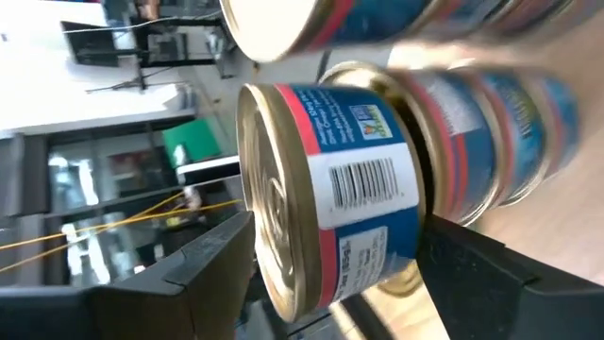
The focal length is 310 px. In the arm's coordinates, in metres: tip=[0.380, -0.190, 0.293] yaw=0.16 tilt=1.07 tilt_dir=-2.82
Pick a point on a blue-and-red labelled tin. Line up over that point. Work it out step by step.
Blue-and-red labelled tin: pixel (368, 189)
Spot straight below the gripper: (557, 141)
Gap right in the image: about 0.016 m, after correcting for the viewing angle (in raw pixels, the point is left of the landing spot)
Gap up in the image: about 0.023 m, after correcting for the viewing angle (in raw pixels, the point is below the landing spot)
Image right, in the arm's axes = (cos(yaw), sin(yaw)) = (cos(0.16), sin(0.16)) = (0.987, 0.159)
Image up, in the arm's axes = (-sin(yaw), cos(yaw)) = (-0.159, 0.987)
Move = gap right * image right + gap up * image up = 0.016 * (0.987, 0.159) + 0.023 * (-0.159, 0.987) = (0.012, 0.025) m
Target = tip + move = (0.380, -0.190) + (0.012, 0.025) = (0.392, -0.165) m
Distance to move = sqrt(0.012^2 + 0.025^2) = 0.028 m
Already lined up (within 0.02 m)? 0.028 >= 0.02, so no
